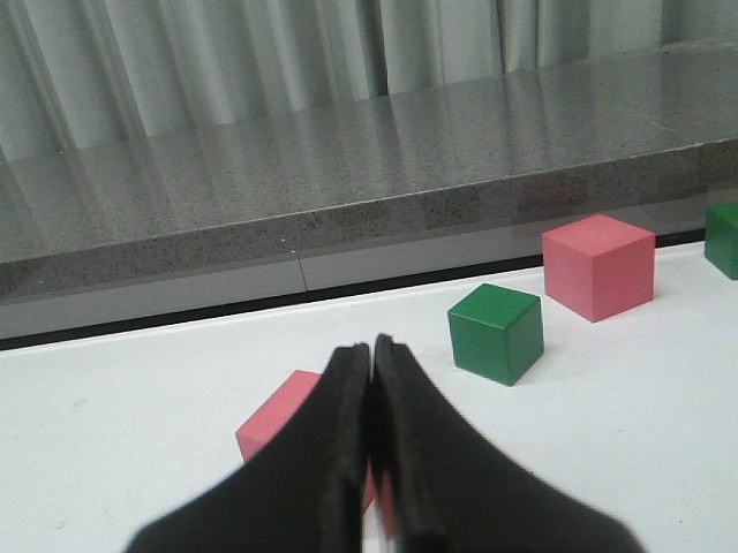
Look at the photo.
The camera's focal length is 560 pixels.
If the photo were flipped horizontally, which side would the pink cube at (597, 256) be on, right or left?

left

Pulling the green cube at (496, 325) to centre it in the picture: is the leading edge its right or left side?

left

